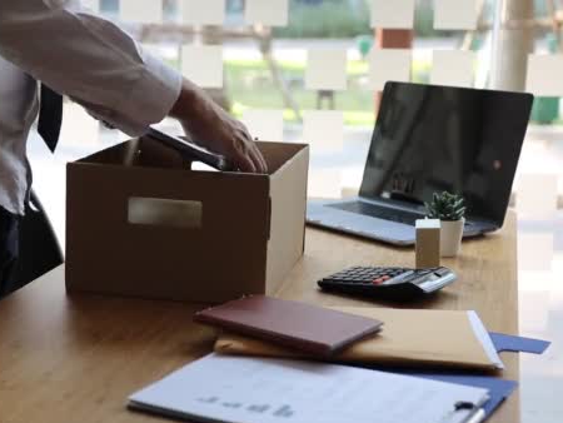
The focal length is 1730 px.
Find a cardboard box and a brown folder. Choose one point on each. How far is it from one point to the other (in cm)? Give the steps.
Cardboard box: pixel (182, 224), depth ≈ 219.6 cm
Brown folder: pixel (398, 341), depth ≈ 200.5 cm
Gap across the image ≈ 28.5 cm
Depth gap = 219.6 − 200.5 = 19.1 cm
Total distance = √(gap across the image² + depth gap²) = √(28.5² + 19.1²) = 34.3 cm
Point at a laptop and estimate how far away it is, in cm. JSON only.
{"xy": [434, 162], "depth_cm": 274.7}
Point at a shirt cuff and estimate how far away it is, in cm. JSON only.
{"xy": [144, 98], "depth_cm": 212.8}
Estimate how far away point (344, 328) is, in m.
2.01
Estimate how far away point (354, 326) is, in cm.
201.8
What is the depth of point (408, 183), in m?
2.78
